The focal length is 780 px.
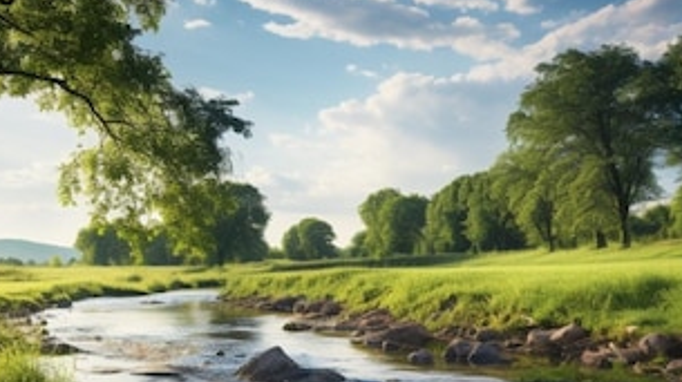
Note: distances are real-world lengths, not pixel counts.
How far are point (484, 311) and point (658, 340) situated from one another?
8.98 m

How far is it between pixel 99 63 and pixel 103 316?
2511 cm

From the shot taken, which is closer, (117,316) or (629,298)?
(629,298)

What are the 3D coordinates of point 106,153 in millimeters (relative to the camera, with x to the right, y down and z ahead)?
(-7092, -1175, 22788)

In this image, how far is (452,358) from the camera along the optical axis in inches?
919

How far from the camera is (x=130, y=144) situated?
2192cm

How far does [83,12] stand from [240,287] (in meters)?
44.9

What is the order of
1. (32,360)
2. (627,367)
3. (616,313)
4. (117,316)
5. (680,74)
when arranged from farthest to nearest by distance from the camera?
1. (680,74)
2. (117,316)
3. (616,313)
4. (627,367)
5. (32,360)

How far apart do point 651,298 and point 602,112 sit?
50.8 metres

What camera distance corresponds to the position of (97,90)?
2149 cm

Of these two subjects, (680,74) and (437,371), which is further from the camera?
(680,74)

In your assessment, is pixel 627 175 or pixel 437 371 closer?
pixel 437 371

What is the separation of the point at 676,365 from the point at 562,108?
5647 cm

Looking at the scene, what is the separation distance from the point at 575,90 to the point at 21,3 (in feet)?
197

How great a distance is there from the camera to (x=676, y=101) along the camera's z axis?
72009 millimetres

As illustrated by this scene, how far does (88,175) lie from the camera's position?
75.3 ft

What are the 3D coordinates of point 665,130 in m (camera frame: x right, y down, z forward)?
(26.21, -4.73, 70.75)

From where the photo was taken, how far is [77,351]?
77.4 ft

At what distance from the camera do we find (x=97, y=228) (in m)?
22.5

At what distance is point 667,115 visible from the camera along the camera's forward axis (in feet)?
236

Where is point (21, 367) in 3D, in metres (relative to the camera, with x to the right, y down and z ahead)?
(-5.98, 3.30, 13.61)

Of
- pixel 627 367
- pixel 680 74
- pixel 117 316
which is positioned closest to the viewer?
pixel 627 367

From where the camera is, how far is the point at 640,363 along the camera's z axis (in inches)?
818
